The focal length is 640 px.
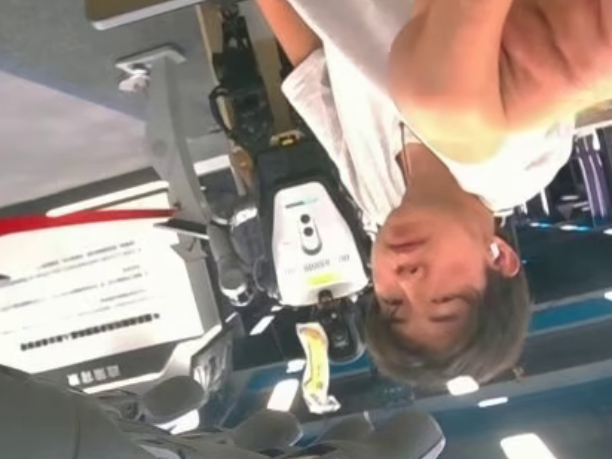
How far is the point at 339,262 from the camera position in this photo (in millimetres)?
1963

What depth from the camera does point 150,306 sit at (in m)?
5.78

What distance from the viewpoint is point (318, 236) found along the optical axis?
6.401ft

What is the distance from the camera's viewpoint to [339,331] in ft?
6.76

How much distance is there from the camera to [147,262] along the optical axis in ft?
19.37

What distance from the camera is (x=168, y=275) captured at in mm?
5912

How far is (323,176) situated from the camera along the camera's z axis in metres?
1.99

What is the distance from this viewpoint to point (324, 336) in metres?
1.96
